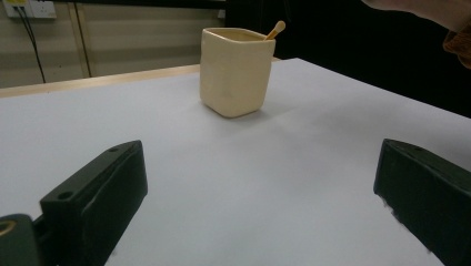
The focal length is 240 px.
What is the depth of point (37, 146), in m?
0.252
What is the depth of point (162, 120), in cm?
32.8
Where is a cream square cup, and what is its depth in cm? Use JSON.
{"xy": [233, 71], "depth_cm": 30.7}
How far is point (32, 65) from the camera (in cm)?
115.0
